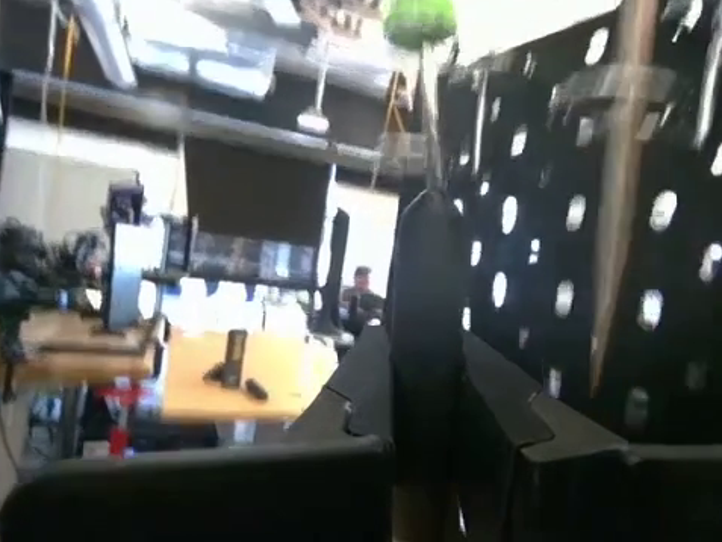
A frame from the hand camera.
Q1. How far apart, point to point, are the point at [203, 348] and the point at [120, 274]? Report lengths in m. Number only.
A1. 0.44

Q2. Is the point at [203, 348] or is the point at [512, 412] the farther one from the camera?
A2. point at [203, 348]

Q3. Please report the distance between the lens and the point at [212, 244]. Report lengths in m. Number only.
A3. 4.13

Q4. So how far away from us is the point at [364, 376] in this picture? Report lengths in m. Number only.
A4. 0.08

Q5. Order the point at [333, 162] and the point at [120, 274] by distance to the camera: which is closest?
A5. point at [120, 274]

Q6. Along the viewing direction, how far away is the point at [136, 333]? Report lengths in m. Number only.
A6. 1.97

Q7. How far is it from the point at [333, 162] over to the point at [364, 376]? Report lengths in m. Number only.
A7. 4.48

